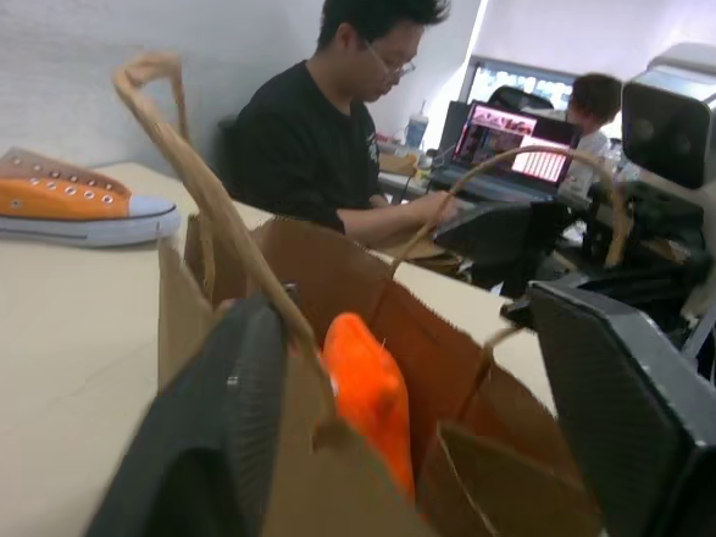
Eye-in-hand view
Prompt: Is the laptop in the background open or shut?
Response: The laptop is open.

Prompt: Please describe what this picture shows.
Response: The picture shows an open brown paper bag with a bright orange object inside it between dark gripper fingers, with a shoe on the pale table and people near a laptop in the background.

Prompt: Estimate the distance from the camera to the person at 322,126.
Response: 41 inches

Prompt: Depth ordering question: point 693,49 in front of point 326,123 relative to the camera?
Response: yes

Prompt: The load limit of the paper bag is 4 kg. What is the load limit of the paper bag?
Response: The load limit of the paper bag is 4 kg.

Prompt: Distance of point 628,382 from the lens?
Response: 3 inches

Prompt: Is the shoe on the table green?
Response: No, the shoe is not green.

